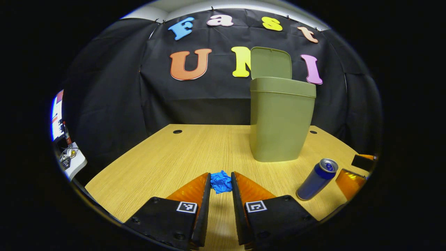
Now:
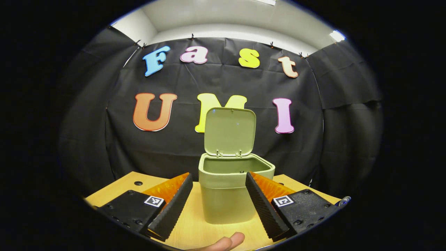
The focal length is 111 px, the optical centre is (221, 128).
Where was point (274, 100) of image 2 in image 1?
[301, 55]
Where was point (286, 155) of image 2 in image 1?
[317, 105]
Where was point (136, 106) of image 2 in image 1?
[172, 62]
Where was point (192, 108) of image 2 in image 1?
[228, 58]
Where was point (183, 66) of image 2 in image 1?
[212, 28]
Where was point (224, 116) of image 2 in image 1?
[264, 54]
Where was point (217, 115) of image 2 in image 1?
[259, 53]
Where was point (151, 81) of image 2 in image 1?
[182, 43]
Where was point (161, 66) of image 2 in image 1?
[189, 31]
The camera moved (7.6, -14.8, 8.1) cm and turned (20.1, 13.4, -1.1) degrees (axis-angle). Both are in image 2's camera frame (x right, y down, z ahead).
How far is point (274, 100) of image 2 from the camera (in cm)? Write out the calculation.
Same point in image 1: (301, 55)
Lens distortion: too large to triangulate
Estimated depth ≈ 69.5 cm
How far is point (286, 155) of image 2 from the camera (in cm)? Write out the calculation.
Same point in image 1: (317, 105)
Lens distortion: too large to triangulate
Estimated depth ≈ 68.6 cm
